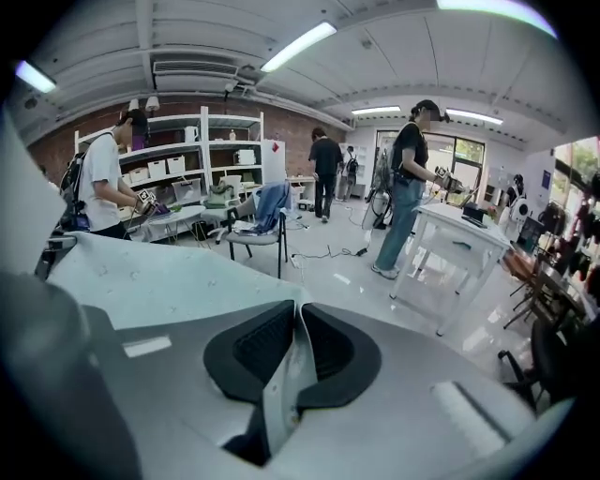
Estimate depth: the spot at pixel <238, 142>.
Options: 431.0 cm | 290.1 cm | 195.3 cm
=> 195.3 cm
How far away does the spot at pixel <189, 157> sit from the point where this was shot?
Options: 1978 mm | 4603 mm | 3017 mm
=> 1978 mm
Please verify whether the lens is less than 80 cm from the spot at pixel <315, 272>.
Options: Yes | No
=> No
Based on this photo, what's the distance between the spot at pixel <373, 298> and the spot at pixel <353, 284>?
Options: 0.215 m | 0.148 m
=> 0.215 m
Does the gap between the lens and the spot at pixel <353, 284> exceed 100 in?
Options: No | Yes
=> No
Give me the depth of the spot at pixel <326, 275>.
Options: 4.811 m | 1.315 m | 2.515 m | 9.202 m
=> 1.315 m
